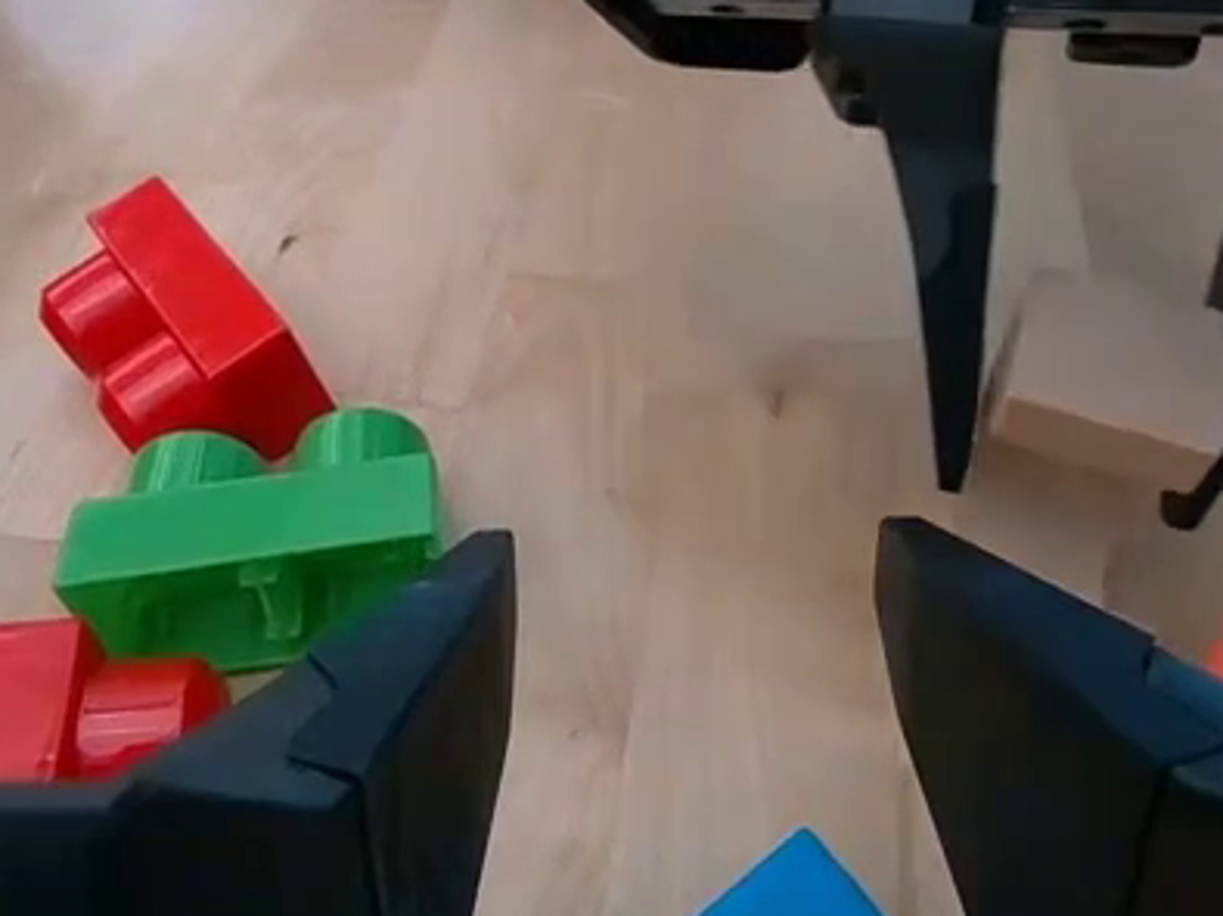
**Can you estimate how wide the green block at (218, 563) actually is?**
4.2 cm.

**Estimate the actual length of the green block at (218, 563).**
6.3 cm.

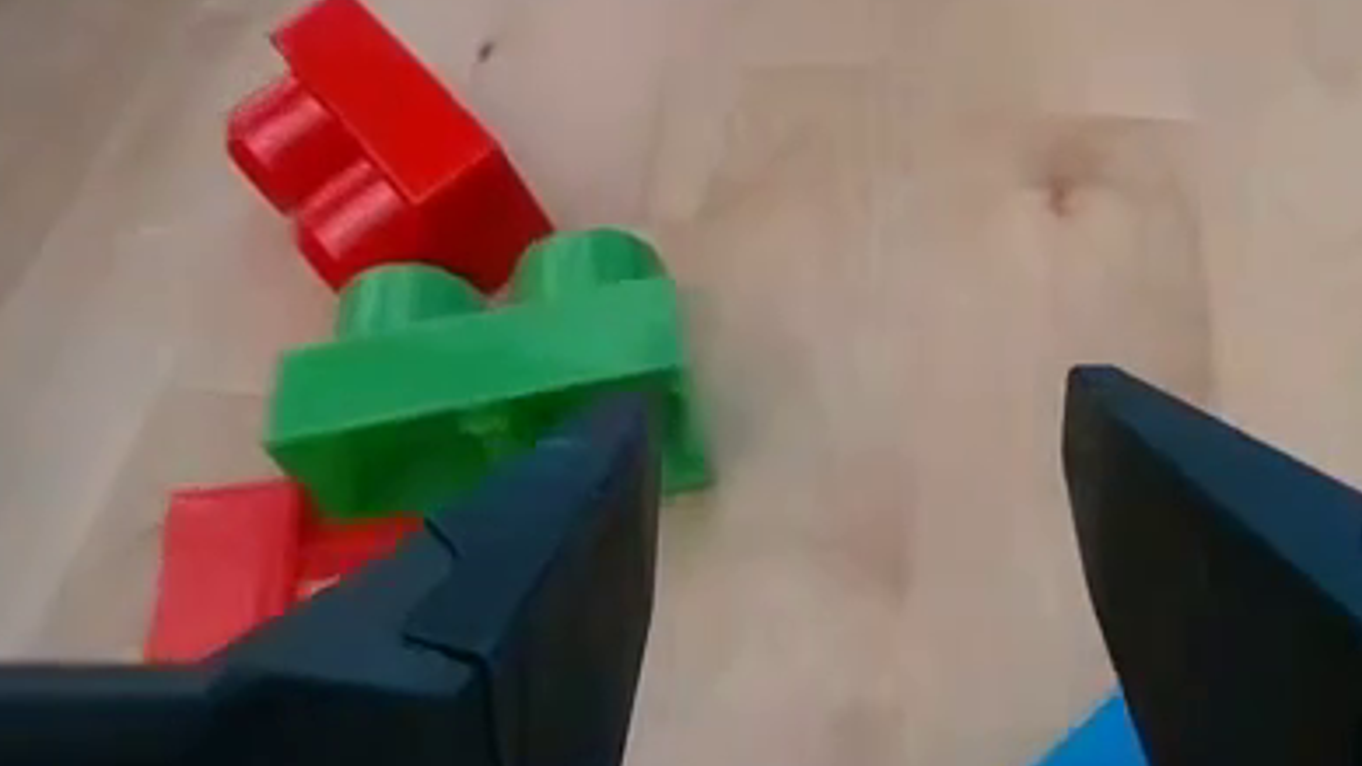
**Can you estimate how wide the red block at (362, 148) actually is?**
3.7 cm.

